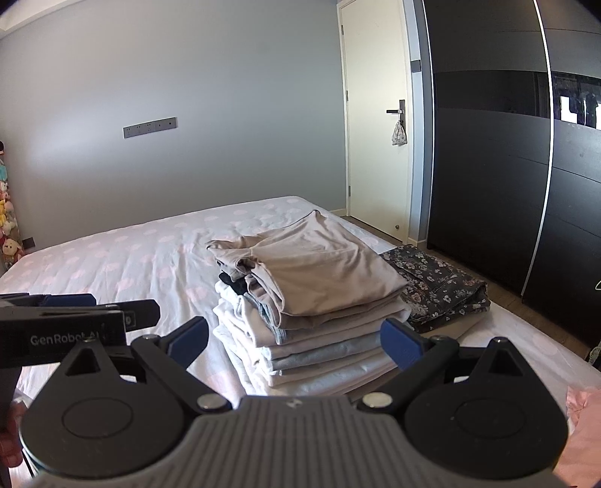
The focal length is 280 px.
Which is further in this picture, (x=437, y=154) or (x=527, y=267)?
(x=437, y=154)

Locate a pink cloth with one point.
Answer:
(586,424)

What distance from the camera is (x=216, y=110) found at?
1.945 metres

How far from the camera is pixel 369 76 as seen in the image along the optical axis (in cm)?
186.2

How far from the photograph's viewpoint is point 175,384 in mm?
60

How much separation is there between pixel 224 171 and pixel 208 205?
11.84 inches

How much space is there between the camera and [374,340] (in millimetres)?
374

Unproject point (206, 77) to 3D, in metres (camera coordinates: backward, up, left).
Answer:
(-1.809, 1.368, 0.690)

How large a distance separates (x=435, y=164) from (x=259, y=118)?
1393mm

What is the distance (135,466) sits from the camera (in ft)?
0.110

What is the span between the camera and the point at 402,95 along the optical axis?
1.636m

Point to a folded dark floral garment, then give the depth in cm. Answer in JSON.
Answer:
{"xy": [440, 289], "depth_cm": 51.8}

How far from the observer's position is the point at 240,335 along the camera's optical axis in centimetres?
41.7

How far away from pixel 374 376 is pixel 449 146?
1.608 meters

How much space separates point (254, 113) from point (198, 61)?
0.653 metres

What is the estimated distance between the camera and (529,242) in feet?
3.590

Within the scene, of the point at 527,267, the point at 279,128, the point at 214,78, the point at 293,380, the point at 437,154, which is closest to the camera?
the point at 293,380

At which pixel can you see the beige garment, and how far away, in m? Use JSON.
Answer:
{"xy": [323, 266], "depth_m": 0.378}

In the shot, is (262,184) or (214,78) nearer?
(214,78)

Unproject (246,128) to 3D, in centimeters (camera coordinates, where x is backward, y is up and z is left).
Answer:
(-208.5, 99.2, 38.8)
